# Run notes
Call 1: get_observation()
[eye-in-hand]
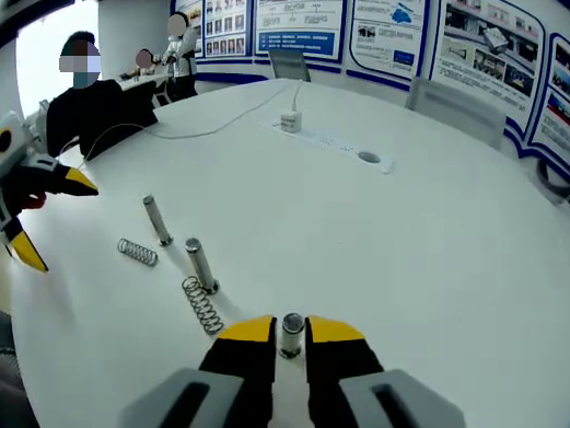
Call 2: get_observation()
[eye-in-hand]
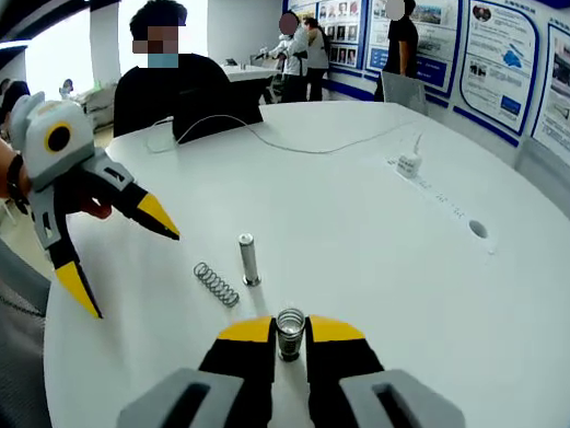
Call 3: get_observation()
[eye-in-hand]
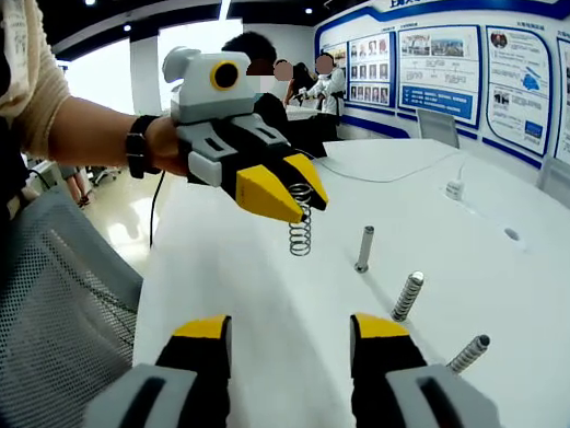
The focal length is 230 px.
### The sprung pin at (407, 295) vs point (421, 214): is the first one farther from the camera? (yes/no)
no

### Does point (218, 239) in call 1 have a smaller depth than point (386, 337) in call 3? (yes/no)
no

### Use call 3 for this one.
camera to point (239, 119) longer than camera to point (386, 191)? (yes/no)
no

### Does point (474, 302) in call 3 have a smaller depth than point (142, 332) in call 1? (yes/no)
no

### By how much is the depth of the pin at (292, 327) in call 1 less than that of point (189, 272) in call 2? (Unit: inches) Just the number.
4.2

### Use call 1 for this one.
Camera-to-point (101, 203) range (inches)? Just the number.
10.4

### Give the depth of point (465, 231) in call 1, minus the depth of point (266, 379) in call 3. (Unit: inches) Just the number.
3.6

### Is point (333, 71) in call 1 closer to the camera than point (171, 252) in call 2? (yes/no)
no

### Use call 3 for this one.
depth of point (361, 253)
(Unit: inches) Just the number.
9.7

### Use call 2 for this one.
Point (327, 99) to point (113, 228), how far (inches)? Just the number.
138.5

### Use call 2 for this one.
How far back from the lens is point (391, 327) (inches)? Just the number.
6.7

